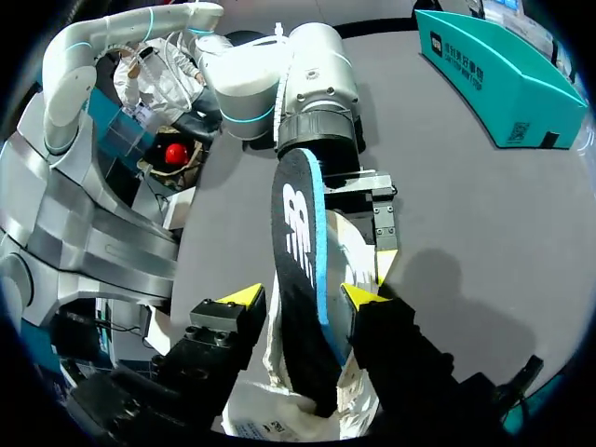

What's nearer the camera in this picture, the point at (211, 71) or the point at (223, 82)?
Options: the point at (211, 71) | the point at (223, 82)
the point at (223, 82)
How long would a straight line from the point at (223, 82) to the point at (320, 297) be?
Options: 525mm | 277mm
277mm
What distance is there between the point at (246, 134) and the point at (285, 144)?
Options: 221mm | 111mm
221mm
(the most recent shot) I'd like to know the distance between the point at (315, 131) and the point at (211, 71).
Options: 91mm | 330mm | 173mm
330mm
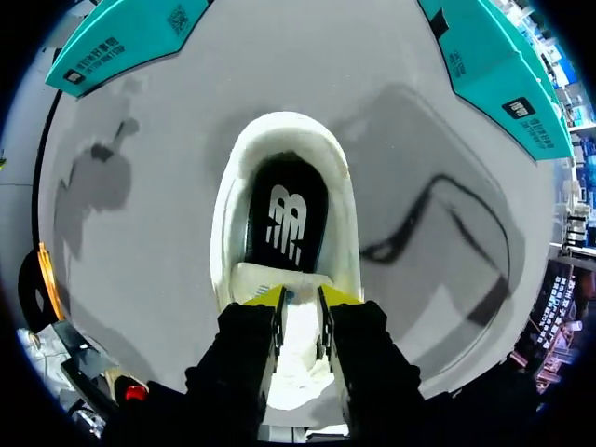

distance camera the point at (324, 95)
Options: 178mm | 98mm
178mm
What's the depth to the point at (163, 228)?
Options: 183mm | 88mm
183mm
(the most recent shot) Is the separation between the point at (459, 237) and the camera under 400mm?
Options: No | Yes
Yes
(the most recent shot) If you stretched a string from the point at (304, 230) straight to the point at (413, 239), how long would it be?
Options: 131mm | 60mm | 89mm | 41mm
131mm
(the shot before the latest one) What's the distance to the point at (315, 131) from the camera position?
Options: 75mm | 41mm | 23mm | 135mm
135mm
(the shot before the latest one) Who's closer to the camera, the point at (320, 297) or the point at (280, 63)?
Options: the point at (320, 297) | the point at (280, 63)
the point at (320, 297)
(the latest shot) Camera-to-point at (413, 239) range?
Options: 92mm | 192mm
192mm
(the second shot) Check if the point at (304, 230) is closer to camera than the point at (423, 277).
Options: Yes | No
Yes
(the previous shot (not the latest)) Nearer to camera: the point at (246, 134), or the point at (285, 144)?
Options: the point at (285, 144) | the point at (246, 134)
the point at (285, 144)
